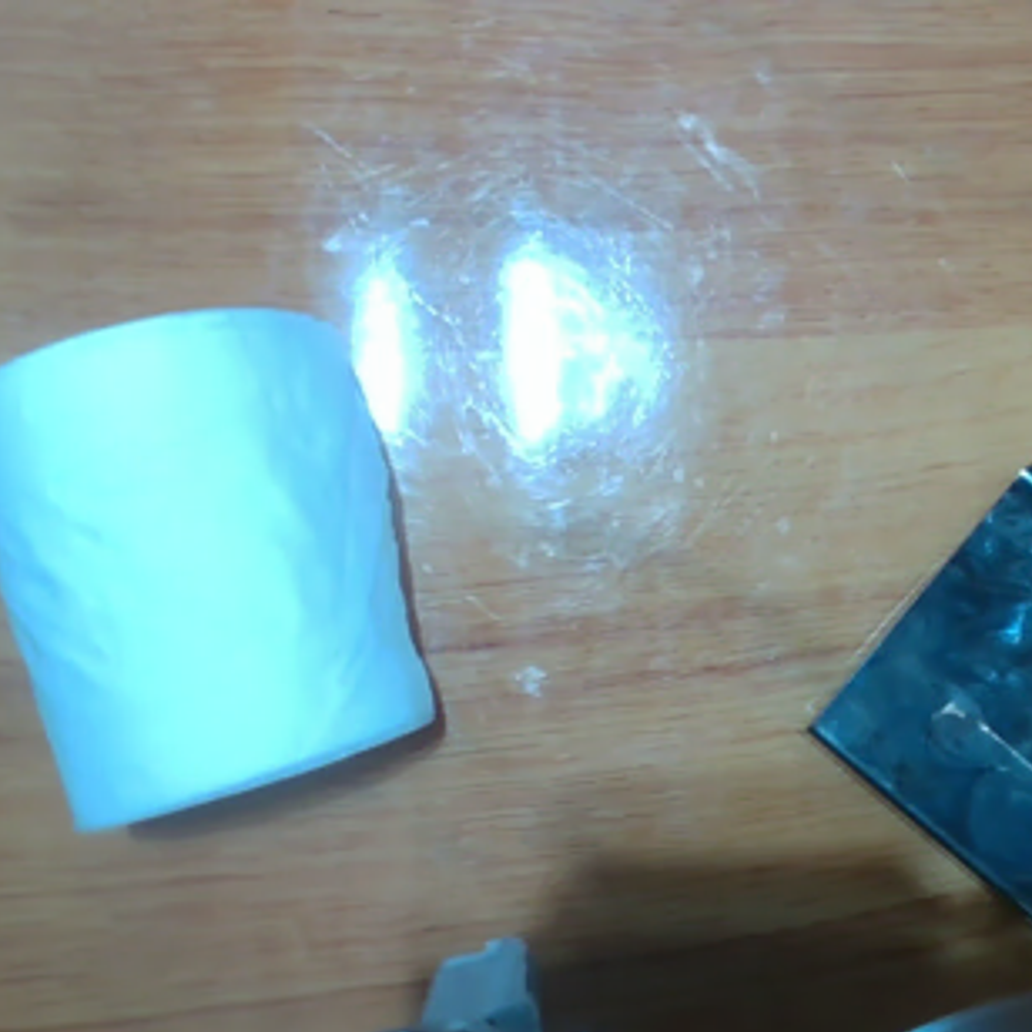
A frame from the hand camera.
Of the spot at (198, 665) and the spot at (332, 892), the spot at (198, 665) is higher.
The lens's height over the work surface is 43 cm.
